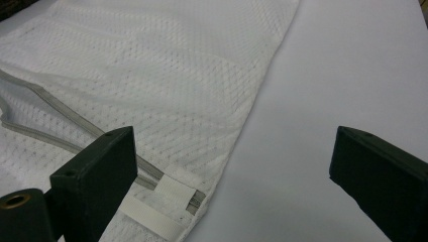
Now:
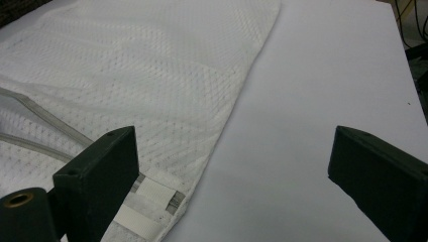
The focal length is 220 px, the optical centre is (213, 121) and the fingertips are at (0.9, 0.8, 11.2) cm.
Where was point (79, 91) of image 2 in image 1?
[93, 82]
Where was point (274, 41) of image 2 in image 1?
[294, 35]
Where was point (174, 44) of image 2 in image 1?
[190, 36]
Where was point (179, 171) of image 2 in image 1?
[198, 170]
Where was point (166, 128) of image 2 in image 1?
[184, 124]
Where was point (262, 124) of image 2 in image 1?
[284, 122]
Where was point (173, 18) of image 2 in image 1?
[188, 8]
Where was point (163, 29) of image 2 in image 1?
[178, 20]
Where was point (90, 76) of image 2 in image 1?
[103, 67]
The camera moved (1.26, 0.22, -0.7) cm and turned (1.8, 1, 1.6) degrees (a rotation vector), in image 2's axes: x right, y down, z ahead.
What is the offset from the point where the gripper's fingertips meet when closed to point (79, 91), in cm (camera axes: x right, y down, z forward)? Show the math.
In image 1: (93, 82)
Lens distortion: small
With the camera's turn undone = (93, 82) rotated by (-1.8, -1, -1.6) degrees = (88, 92)
Disparity in x = 88 − 79 = 9 px, too small to triangulate
Depth by eye ≈ 20.0 cm
Right of the camera = (x − centre x) × depth ÷ focal length = (79 − 213) × 20.0 ÷ 220 = -12.2 cm
Down from the camera = (y − centre y) × depth ÷ focal length = (91 − 121) × 20.0 ÷ 220 = -2.7 cm
From the fingertips = (right, down, depth) − fingertips = (-12.2, -2.7, 20.0) − (0.9, 0.8, 11.2) = (-13.1, -3.5, 8.8) cm
Between the fingers? no
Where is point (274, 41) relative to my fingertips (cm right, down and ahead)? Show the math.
In image 1: (294, 35)
Lens distortion: small, but the shift is too small to rely on once the turn is undone
Depth by eye ≈ 25.0 cm
Right of the camera = (x − centre x) × depth ÷ focal length = (274 − 213) × 25.0 ÷ 220 = 6.9 cm
Down from the camera = (y − centre y) × depth ÷ focal length = (41 − 121) × 25.0 ÷ 220 = -9.1 cm
From the fingertips = (right, down, depth) − fingertips = (6.9, -9.1, 25.0) − (0.9, 0.8, 11.2) = (6.0, -9.9, 13.8) cm
Between the fingers? no
